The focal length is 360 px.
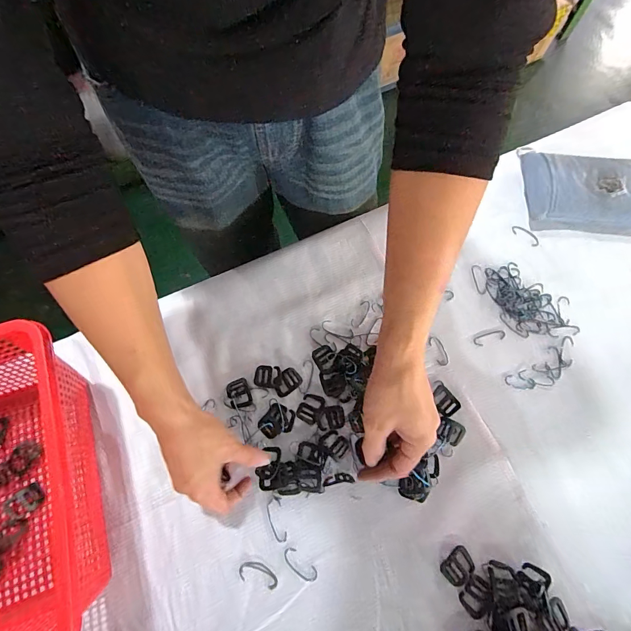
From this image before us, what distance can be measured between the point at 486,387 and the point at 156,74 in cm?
45.5

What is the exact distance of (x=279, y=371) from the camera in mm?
429

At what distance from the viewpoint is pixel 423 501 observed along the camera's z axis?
38.0 cm

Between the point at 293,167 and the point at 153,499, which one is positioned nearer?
the point at 153,499

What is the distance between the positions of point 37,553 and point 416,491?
389 mm

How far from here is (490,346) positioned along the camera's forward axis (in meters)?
0.441

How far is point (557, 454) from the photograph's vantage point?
40.0 centimetres

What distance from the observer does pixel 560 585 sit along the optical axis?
1.157 ft

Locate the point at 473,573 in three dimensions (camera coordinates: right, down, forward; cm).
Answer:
(15.5, 25.4, 35.6)

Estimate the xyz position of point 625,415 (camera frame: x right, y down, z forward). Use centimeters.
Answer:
(35.4, 11.4, 41.4)

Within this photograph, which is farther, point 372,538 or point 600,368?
point 600,368

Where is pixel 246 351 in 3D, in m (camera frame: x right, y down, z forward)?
(-0.083, 0.043, 0.439)

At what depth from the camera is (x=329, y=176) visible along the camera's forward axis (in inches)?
17.43

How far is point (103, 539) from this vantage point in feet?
1.190

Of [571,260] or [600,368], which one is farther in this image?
[571,260]

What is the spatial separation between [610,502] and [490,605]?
171 mm

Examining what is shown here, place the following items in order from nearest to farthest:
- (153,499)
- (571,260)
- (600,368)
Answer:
1. (153,499)
2. (600,368)
3. (571,260)

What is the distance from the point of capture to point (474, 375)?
16.81 inches

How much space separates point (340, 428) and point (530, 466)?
209 mm

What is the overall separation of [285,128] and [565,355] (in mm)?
414

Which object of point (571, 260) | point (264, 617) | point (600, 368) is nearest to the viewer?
point (264, 617)

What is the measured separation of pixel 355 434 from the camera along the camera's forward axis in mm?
401

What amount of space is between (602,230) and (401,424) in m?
0.420
